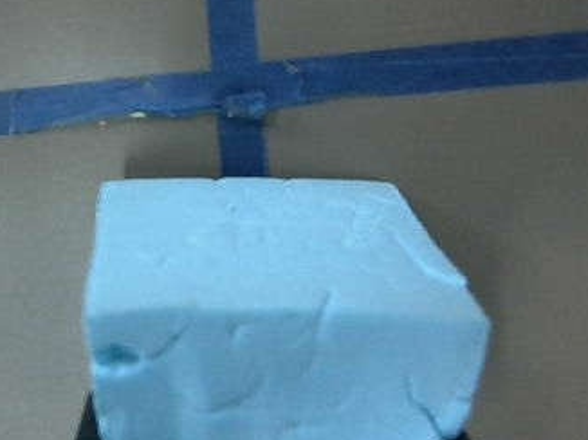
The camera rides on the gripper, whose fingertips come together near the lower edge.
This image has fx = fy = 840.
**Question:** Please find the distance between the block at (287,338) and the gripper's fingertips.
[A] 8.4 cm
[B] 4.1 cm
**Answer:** B

